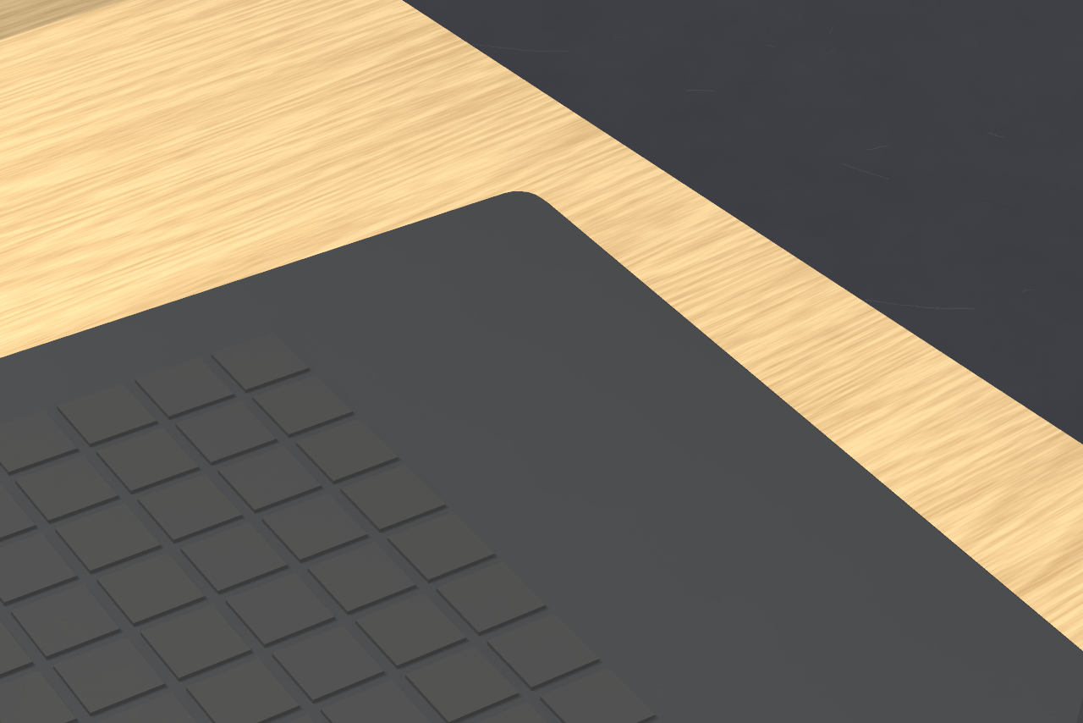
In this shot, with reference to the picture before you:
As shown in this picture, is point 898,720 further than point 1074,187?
No

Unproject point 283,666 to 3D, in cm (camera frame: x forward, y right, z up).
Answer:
(57.8, -5.1, -6.0)

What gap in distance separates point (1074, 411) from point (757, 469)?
3.676 ft

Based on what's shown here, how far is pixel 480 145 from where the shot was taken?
2.516 feet

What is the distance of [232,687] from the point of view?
22.54 inches

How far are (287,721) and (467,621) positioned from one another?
4.5 centimetres

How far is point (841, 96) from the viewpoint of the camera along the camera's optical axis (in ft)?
6.592

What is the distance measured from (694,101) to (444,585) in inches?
55.92

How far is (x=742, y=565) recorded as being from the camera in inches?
23.98

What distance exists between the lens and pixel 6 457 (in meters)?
0.628

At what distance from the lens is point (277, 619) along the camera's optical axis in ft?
1.933

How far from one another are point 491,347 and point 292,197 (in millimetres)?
98

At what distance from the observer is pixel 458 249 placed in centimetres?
70.1

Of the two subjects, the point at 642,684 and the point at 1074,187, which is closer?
the point at 642,684

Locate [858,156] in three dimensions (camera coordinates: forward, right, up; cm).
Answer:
(194.7, 20.9, 13.5)

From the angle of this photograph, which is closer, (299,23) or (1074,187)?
(299,23)

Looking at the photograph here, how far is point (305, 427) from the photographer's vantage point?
0.641m

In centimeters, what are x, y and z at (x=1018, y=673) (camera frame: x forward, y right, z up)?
(58.5, 9.4, -6.2)

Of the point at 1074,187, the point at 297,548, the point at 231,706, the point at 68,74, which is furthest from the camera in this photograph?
the point at 1074,187

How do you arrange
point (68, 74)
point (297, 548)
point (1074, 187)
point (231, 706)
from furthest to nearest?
point (1074, 187) > point (68, 74) > point (297, 548) > point (231, 706)

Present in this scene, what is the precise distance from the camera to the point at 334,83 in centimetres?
79.0

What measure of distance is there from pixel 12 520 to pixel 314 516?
0.204ft

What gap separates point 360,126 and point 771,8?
1.363 m
